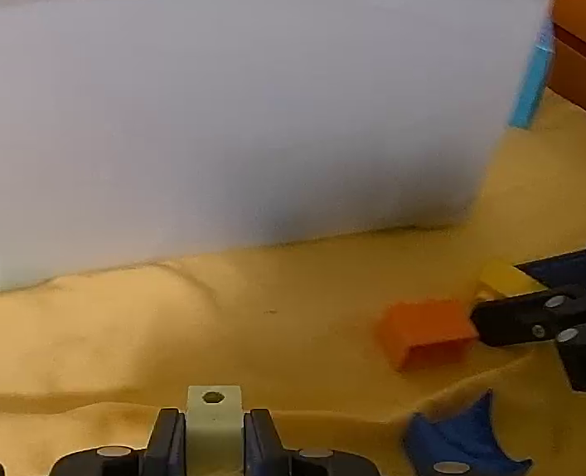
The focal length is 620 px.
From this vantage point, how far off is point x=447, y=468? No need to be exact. approximately 10 centimetres
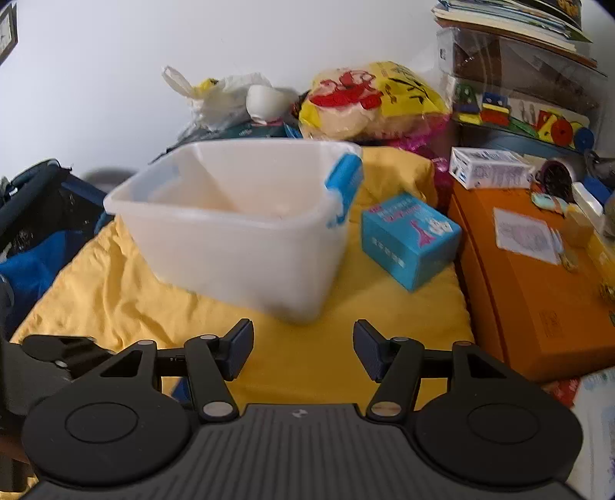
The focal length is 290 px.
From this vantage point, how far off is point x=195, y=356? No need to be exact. approximately 8 centimetres
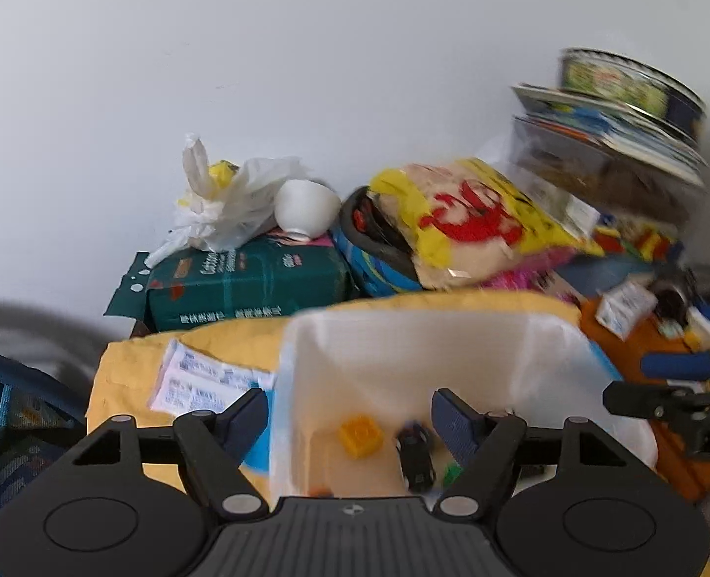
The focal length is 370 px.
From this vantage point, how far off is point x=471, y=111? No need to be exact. approximately 58 centimetres
